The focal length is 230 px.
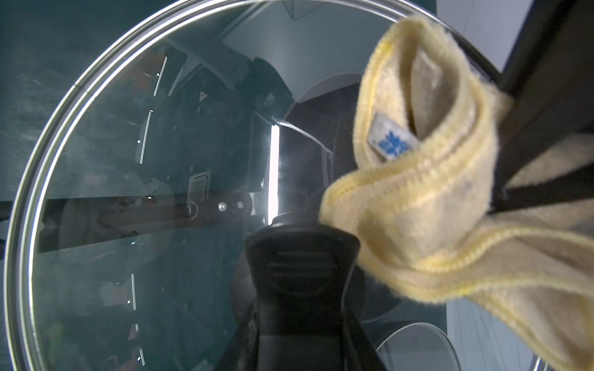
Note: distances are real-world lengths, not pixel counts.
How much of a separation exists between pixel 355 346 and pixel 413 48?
95 millimetres

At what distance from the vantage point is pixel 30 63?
8.75 inches

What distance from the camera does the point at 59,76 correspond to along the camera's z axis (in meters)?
0.233

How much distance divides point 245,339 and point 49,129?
0.128 metres

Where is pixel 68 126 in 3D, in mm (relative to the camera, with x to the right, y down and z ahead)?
(-111, -27, 108)

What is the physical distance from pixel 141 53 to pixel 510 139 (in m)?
0.161

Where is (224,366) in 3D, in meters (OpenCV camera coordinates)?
(-0.021, 0.049, 0.064)

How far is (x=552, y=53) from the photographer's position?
64 millimetres

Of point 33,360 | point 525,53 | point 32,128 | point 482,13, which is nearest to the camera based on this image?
point 525,53

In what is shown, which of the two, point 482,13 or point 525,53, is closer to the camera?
point 525,53

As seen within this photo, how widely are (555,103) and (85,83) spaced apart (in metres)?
0.181

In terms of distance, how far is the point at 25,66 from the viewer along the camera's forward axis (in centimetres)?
22.0

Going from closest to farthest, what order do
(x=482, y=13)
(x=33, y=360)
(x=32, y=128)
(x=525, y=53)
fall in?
(x=525, y=53)
(x=33, y=360)
(x=32, y=128)
(x=482, y=13)

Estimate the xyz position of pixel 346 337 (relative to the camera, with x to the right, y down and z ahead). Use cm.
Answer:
(1.7, 4.9, 7.8)

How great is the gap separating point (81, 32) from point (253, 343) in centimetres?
34.6

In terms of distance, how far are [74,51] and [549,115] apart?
376mm

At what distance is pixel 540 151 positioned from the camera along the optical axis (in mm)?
74

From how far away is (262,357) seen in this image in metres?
0.074

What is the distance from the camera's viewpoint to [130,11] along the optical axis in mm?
270

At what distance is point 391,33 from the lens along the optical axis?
7.2 cm

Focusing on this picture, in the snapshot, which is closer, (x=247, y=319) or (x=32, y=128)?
(x=247, y=319)

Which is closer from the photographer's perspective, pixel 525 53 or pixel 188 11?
pixel 525 53

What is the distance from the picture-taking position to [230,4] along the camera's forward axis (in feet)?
0.421
